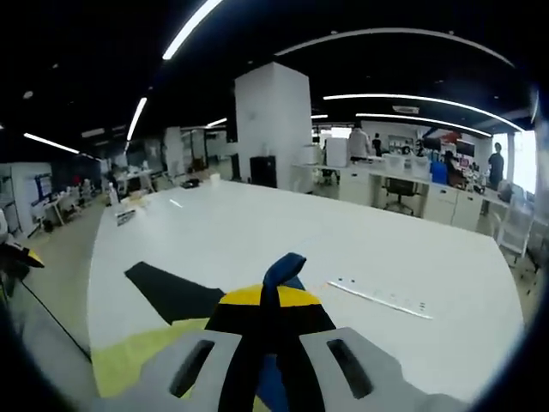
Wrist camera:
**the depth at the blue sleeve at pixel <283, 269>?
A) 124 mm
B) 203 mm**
A

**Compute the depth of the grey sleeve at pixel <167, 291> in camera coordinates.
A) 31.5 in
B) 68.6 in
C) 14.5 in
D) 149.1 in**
C

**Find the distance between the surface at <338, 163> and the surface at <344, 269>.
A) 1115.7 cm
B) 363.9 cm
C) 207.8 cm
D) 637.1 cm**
C

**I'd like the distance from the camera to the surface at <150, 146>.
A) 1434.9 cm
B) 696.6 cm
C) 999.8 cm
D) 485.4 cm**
D

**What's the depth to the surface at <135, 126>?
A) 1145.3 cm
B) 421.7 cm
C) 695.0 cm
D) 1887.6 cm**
B

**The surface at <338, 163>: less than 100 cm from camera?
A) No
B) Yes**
A

